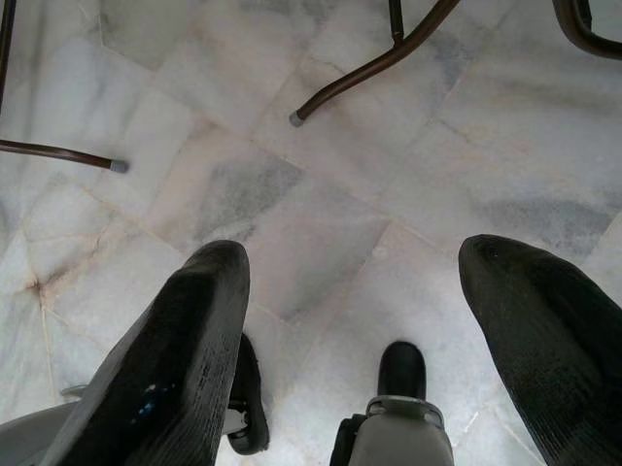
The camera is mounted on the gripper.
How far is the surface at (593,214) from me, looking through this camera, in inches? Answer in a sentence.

The camera is separated from the surface at (593,214) by 23.1 in.

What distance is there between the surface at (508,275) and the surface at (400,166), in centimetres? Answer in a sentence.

The segment joining the surface at (508,275) and the surface at (400,166) has a length of 60.5 cm.

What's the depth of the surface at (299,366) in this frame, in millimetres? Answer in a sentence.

The range from the camera to the surface at (299,366) is 635 mm.

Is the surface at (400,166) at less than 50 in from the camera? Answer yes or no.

Yes.

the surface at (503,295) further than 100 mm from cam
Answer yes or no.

No.

